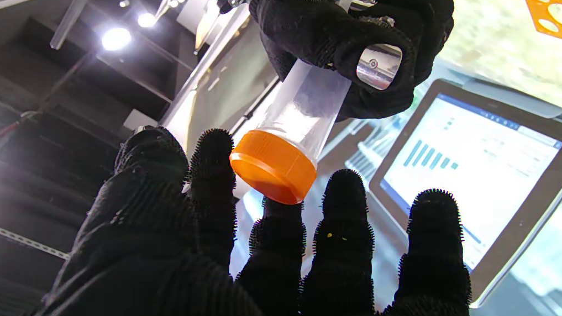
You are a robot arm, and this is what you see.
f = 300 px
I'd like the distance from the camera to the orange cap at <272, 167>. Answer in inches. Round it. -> 5 in.
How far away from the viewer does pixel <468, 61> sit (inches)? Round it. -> 26 in.
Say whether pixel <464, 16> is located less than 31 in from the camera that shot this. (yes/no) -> Yes.
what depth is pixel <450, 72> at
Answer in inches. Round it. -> 35 in.
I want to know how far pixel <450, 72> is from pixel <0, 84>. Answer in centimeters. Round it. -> 430 cm.
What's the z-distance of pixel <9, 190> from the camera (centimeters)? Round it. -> 254 cm.
